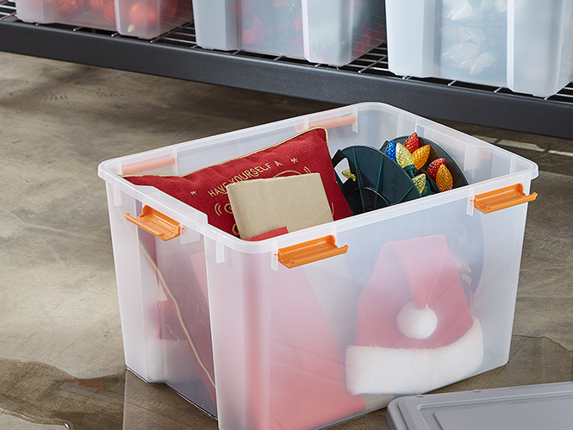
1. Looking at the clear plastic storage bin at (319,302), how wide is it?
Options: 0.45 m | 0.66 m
0.45 m
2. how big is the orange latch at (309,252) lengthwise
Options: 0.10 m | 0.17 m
0.10 m
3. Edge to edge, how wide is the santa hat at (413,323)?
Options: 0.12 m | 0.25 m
0.25 m
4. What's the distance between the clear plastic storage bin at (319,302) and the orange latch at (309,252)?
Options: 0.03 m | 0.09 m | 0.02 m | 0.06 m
0.09 m
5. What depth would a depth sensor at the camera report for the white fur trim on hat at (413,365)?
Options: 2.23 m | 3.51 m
2.23 m
